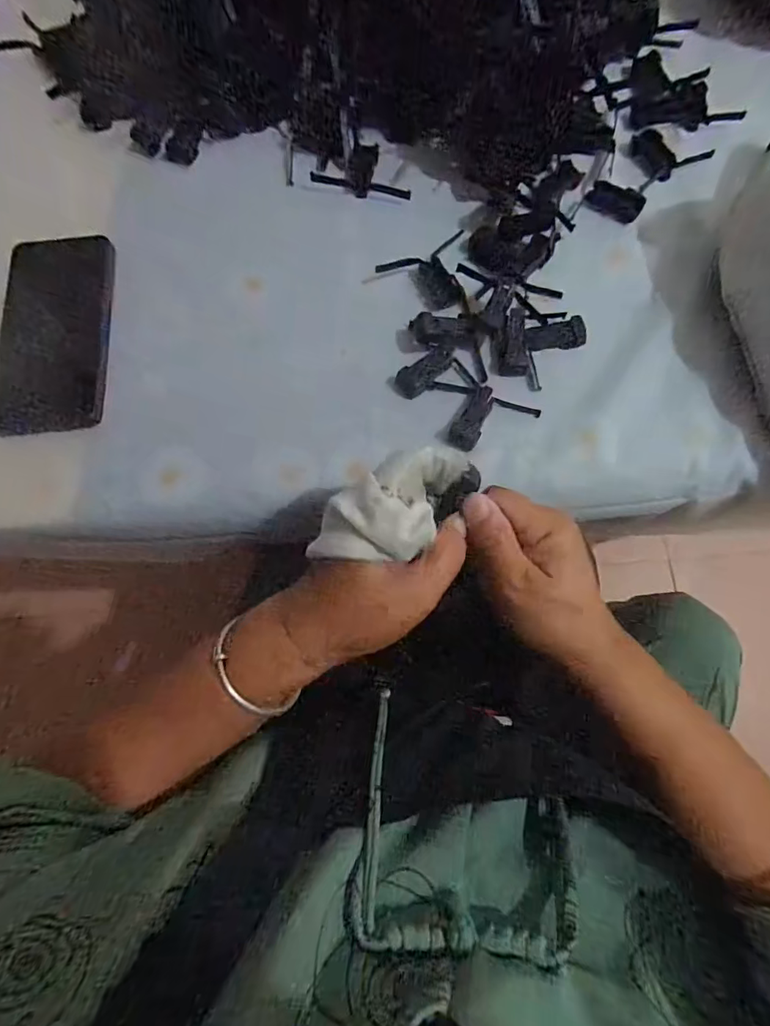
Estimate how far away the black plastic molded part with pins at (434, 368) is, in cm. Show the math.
Endpoints: (392, 382), (478, 382)
True size ~ 6.5 cm
Size in pixels = 478 - 392 = 86 px
Focal length ~ 470 px
Depth = focal length * true size / size in pixels = 470 * 6.5 / 86 = 35.5 cm
